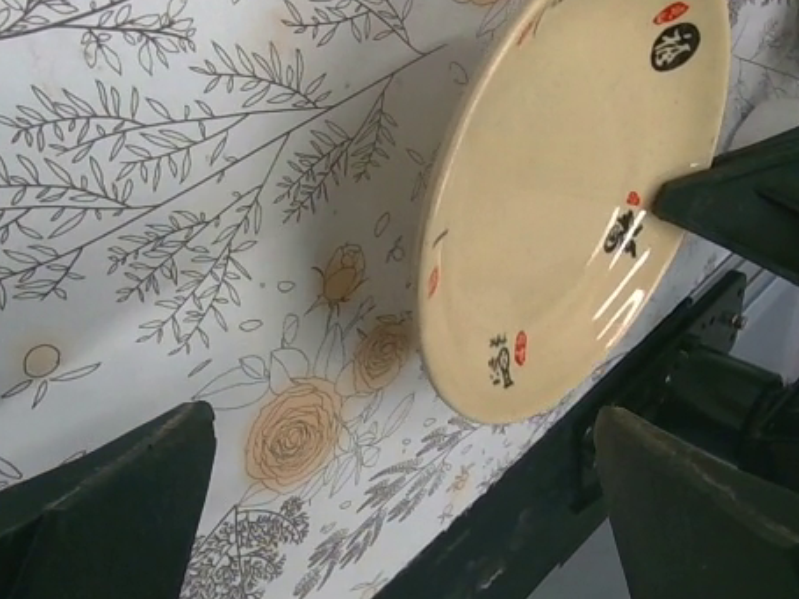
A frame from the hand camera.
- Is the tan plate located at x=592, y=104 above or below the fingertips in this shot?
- In the shot, the tan plate located at x=592, y=104 is above the fingertips.
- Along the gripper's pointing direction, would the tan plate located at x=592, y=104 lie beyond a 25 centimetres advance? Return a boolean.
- False
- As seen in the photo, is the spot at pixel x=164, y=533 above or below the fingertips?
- In the photo, the spot at pixel x=164, y=533 is below the fingertips.
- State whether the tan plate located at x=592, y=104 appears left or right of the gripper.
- Pretty sure it's right.
